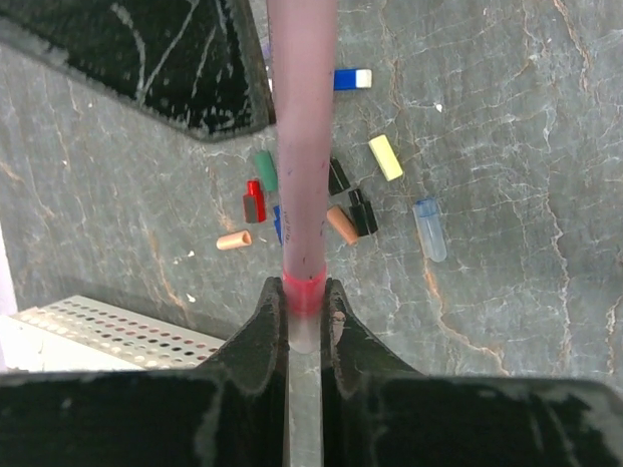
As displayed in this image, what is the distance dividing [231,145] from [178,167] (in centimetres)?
6.5

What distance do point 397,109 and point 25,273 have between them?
52.2 centimetres

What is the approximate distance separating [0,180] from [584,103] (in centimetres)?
60.8

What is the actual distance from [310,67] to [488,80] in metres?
0.22

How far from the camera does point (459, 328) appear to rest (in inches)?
12.09

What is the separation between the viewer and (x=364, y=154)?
0.31m

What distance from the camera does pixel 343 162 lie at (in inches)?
12.44

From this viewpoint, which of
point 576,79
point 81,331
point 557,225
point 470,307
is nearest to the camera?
point 576,79

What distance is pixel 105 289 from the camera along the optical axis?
48.6cm

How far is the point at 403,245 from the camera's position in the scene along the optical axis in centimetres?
31.1

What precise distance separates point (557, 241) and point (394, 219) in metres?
0.10

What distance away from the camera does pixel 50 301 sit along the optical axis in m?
0.55

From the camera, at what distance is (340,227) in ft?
1.04

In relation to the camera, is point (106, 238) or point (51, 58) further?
point (106, 238)

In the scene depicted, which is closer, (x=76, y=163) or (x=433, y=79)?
(x=433, y=79)

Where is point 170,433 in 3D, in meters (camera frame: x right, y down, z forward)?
(-0.010, 0.014, 0.031)

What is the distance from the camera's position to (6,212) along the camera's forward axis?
54.1 cm

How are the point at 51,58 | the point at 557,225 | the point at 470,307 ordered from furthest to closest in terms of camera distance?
the point at 470,307
the point at 557,225
the point at 51,58

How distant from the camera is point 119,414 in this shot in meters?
0.03

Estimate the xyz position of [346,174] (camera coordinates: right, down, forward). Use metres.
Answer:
(0.026, -0.043, 0.317)

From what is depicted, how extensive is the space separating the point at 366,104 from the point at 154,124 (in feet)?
0.66

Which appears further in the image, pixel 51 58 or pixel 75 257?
pixel 75 257

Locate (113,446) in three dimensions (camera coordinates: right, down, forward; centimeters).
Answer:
(-1.4, 1.5, 3.1)
